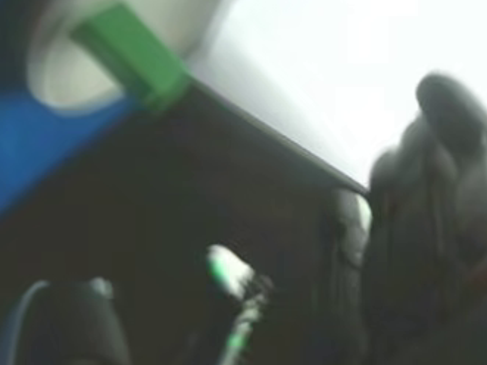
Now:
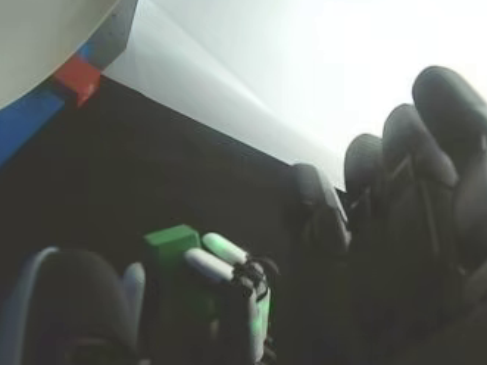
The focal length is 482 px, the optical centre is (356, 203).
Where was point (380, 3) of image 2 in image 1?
[452, 29]
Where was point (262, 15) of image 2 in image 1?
[336, 28]
